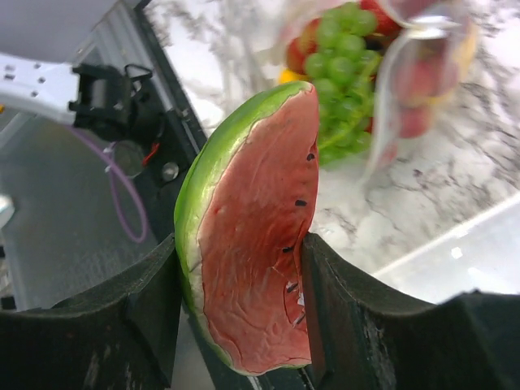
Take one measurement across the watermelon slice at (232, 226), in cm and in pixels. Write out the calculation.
Actual size ~ 5.3 cm
Endpoints: (174, 224), (308, 230)
Size in pixels = sqrt((308 - 174)**2 + (230 - 224)**2) = 134 px
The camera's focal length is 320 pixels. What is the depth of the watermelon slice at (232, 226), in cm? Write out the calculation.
Distance = focal length * actual size / size in pixels = 320 * 5.3 / 134 = 12.7 cm
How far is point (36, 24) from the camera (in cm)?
58.7
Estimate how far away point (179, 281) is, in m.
0.115
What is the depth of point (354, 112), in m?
0.246
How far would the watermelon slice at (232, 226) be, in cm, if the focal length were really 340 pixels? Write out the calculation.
Distance = focal length * actual size / size in pixels = 340 * 5.3 / 134 = 13.4 cm
